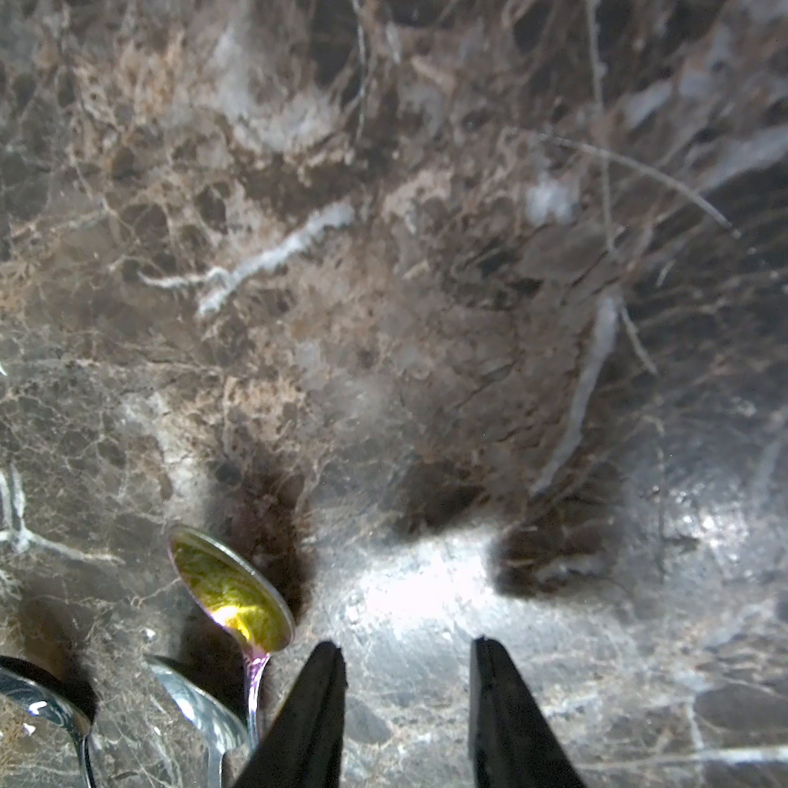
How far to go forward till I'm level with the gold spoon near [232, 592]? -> It's 2.6 cm.
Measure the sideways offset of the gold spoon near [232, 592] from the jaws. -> That's 4.8 cm to the left.
